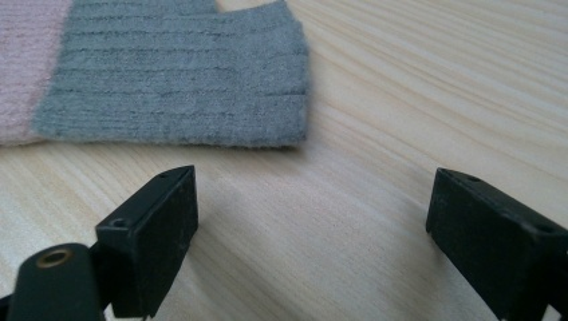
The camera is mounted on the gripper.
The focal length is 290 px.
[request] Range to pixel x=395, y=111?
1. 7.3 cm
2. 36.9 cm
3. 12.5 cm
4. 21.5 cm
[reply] 3
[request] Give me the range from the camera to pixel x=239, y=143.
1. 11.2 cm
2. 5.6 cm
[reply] 1
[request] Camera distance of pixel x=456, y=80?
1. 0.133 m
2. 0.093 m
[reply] 1
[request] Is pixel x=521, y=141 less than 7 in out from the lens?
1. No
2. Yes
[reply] 2
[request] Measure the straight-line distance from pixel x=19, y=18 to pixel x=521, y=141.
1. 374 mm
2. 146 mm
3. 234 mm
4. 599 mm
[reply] 3
